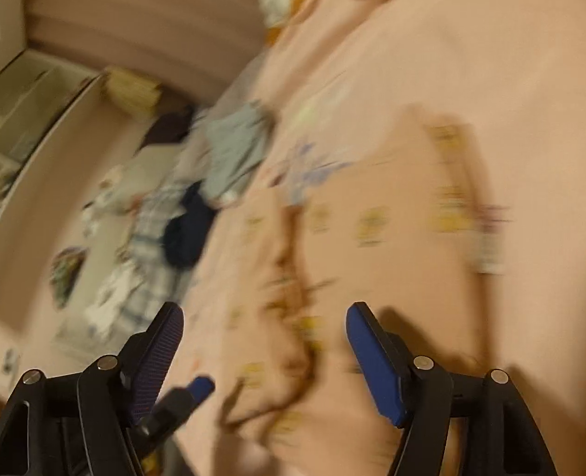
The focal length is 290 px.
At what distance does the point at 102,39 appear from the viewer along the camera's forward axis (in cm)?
114.7

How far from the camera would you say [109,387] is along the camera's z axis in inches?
2.29

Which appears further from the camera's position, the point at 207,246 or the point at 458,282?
the point at 207,246

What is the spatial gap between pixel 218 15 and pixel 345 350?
153.5 centimetres

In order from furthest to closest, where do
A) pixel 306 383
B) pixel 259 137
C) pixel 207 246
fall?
pixel 207 246, pixel 259 137, pixel 306 383

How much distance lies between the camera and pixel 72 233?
1.211 meters

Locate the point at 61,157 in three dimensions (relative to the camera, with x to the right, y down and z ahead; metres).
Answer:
(-1.385, -0.485, 1.254)

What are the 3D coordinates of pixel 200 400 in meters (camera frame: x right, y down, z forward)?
(-0.071, 0.130, 0.193)

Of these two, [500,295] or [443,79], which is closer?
[500,295]

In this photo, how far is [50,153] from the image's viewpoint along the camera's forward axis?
3.689ft

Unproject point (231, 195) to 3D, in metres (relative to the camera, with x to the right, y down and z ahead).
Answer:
(-0.145, -0.101, 0.665)

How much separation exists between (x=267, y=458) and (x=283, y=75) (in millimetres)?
660

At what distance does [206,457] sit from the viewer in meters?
0.228

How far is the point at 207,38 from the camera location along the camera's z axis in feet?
3.925

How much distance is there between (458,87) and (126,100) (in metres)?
1.901

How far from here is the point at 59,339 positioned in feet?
3.129

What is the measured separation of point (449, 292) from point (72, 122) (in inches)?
75.20

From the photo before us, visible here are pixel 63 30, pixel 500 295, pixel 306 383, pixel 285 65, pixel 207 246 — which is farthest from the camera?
pixel 63 30

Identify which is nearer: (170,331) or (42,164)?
(170,331)

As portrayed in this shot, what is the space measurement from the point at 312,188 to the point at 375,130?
100mm

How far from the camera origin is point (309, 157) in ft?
1.152

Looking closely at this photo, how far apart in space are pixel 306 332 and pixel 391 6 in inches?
16.12

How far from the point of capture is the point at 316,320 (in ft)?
0.604
